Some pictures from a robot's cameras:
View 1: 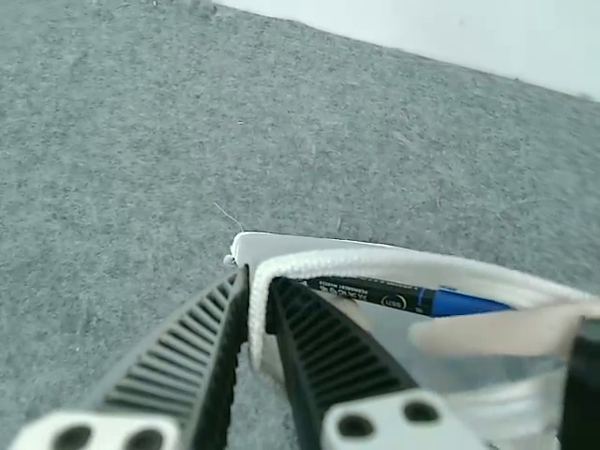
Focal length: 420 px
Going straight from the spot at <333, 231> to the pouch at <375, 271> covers 17 cm.
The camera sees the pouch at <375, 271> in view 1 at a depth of 14 cm.
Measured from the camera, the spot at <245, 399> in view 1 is 25 cm away.
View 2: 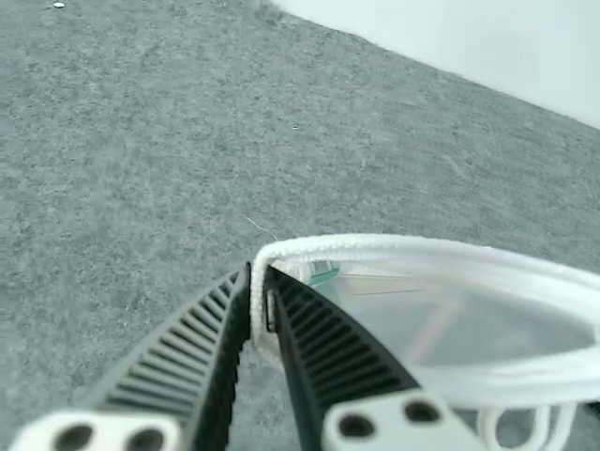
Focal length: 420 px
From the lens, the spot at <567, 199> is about 36 cm away.
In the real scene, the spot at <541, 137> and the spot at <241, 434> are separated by 35 cm, point to point.
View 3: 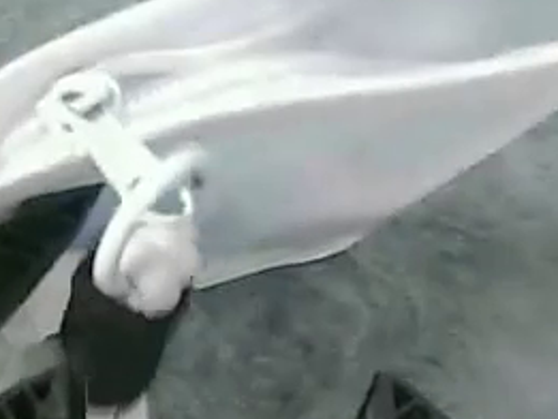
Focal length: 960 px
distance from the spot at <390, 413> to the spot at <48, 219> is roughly 8 cm
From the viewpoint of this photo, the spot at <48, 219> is 18 cm away.
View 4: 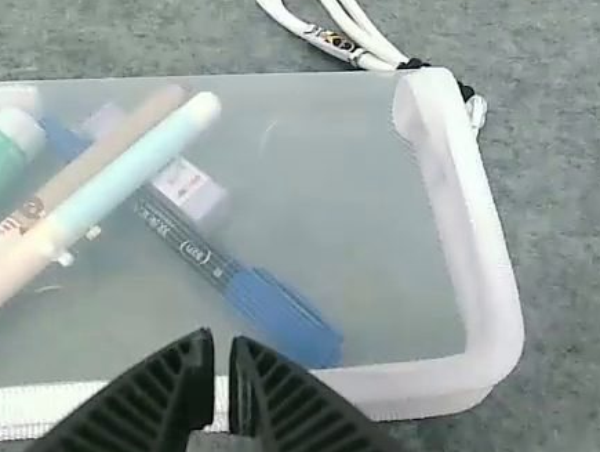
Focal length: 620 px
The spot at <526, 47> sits 31 cm from the camera.
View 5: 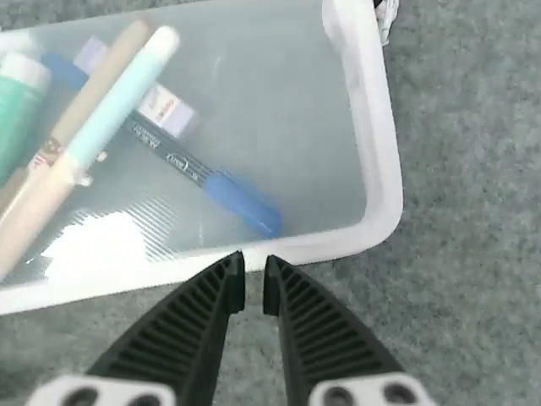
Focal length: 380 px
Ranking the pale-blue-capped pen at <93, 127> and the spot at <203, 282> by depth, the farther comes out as the pale-blue-capped pen at <93, 127>.
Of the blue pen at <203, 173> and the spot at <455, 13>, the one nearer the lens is the blue pen at <203, 173>.
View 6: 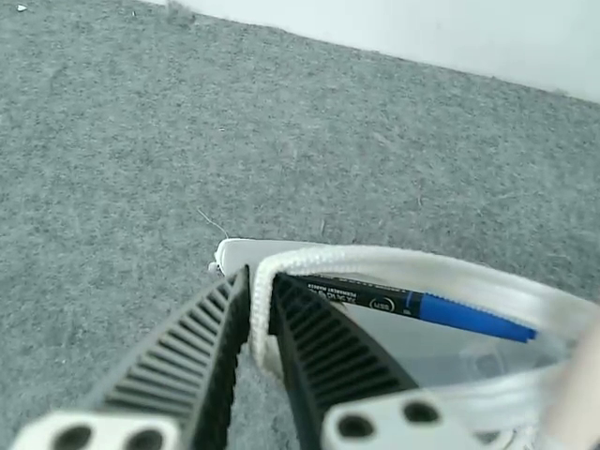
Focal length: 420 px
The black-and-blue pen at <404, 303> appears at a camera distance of 15 cm.
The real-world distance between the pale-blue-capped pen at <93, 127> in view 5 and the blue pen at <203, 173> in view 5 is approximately 6 cm.
